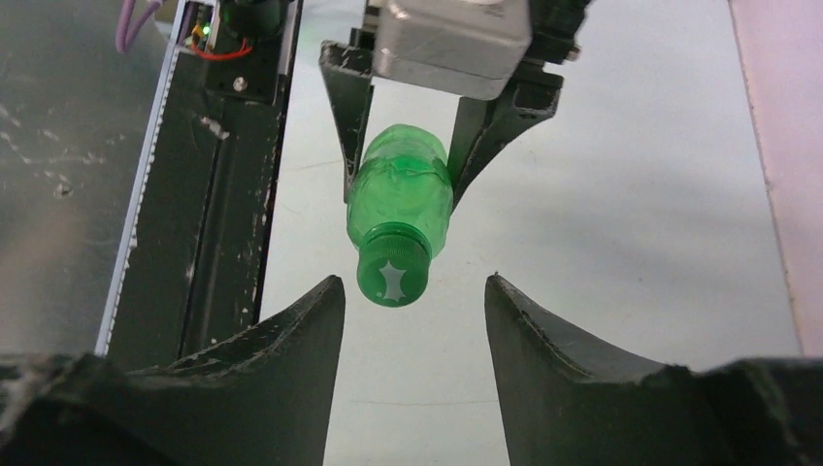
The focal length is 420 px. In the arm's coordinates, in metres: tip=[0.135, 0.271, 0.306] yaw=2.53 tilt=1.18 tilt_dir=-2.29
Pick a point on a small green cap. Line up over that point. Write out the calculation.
Small green cap: at (395, 261)
Going straight down, the gripper lands at: (394, 296)
Offset right in the picture ≈ 0.000 m
Offset up in the picture ≈ 0.014 m
Picture right, in the arm's axes = (cos(yaw), sin(yaw)) = (cos(2.53), sin(2.53)) = (-0.819, 0.574)
Picture up, in the arm's axes = (-sin(yaw), cos(yaw)) = (-0.574, -0.819)
Move = offset right * picture right + offset up * picture up = 0.000 * (-0.819, 0.574) + 0.014 * (-0.574, -0.819) = (-0.008, -0.011) m
Goal = tip + move = (0.135, 0.271) + (-0.008, -0.011) = (0.127, 0.260) m
Length of the move = sqrt((-0.008)^2 + (-0.011)^2) = 0.014 m
Lined up before the move (within 0.02 m)? 0.014 < 0.02, so yes
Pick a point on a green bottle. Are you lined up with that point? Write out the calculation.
Green bottle: at (401, 194)
Going straight down, the gripper lands at: (394, 296)
Offset right in the picture ≈ 0.006 m
Offset up in the picture ≈ 0.052 m
Picture right, in the arm's axes = (cos(yaw), sin(yaw)) = (cos(2.53), sin(2.53)) = (-0.819, 0.574)
Picture up, in the arm's axes = (-sin(yaw), cos(yaw)) = (-0.574, -0.819)
Move = offset right * picture right + offset up * picture up = 0.006 * (-0.819, 0.574) + 0.052 * (-0.574, -0.819) = (-0.035, -0.039) m
Goal = tip + move = (0.135, 0.271) + (-0.035, -0.039) = (0.100, 0.232) m
Length of the move = sqrt((-0.035)^2 + (-0.039)^2) = 0.052 m
Lined up (within 0.02 m)? 0.052 >= 0.02, so no
